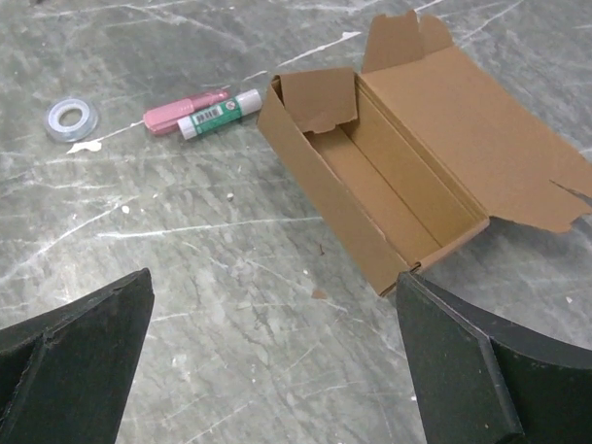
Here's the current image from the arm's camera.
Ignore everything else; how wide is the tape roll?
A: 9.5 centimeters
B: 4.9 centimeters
B
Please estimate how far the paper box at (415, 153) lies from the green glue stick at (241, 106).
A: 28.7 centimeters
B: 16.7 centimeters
B
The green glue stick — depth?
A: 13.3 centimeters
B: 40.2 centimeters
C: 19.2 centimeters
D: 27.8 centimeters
B
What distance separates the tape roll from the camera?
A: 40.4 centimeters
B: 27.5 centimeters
A
